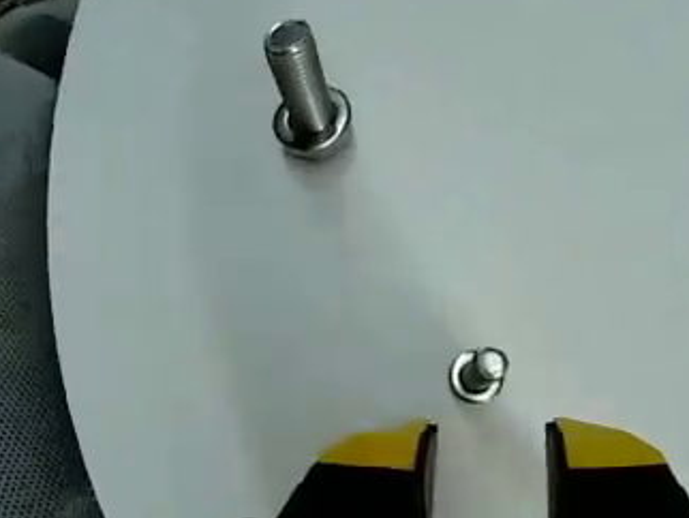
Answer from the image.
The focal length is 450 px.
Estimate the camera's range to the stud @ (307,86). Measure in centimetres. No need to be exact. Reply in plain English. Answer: The estimated depth of the stud @ (307,86) from the camera is 17 cm.
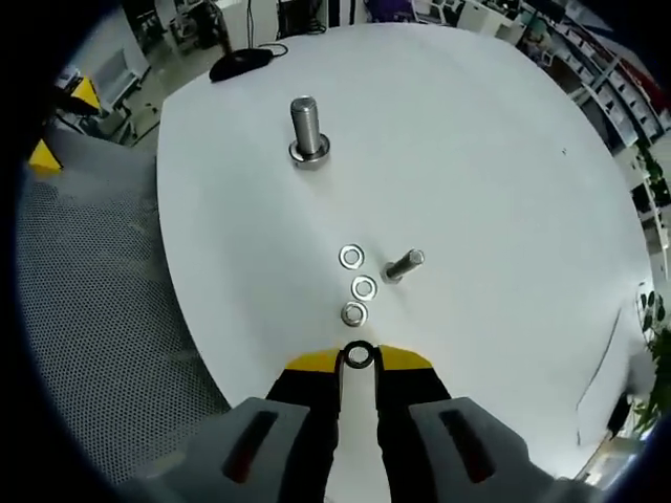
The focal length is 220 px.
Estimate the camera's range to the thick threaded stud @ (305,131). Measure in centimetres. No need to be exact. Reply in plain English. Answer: The estimated depth of the thick threaded stud @ (305,131) from the camera is 15 cm.
